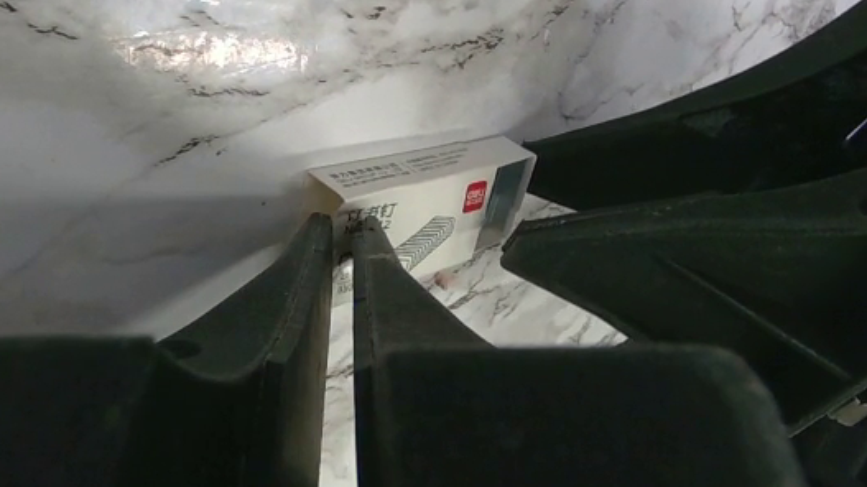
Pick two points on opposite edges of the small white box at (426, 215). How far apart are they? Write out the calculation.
True size ~ 3.4 cm
Edge pixels: (416, 151), (436, 270)
Size in the image = sqrt((436 - 416)**2 + (270 - 151)**2) = 121 px
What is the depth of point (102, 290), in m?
0.125
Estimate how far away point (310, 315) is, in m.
0.089
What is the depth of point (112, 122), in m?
0.112
